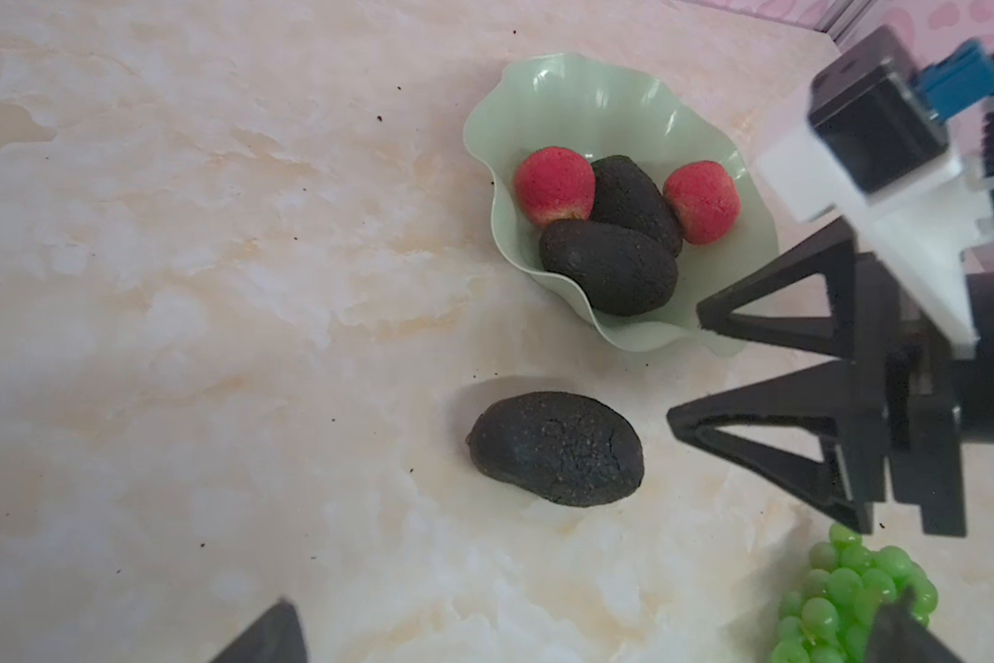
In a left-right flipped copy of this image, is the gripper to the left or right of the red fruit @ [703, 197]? right
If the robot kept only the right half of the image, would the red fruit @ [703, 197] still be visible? yes
